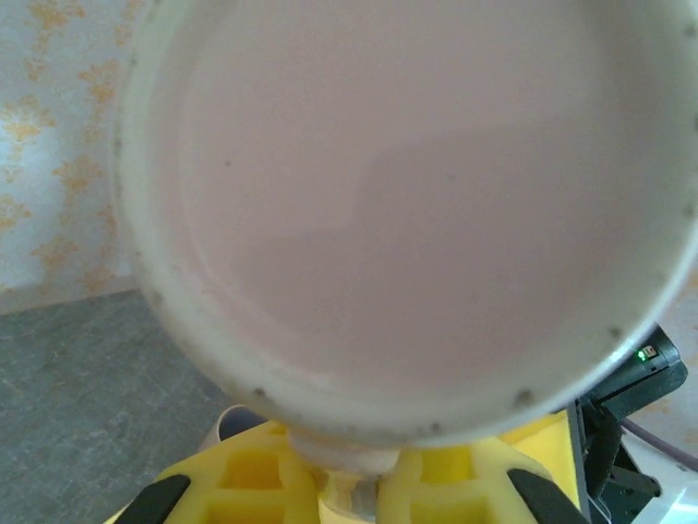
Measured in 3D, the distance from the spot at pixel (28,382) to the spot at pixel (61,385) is 3 centimeters.
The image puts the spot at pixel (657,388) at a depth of 24 centimeters.
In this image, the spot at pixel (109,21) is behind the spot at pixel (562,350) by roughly 40 centimeters.
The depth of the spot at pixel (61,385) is 54 centimeters.
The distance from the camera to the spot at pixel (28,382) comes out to 52 centimeters.
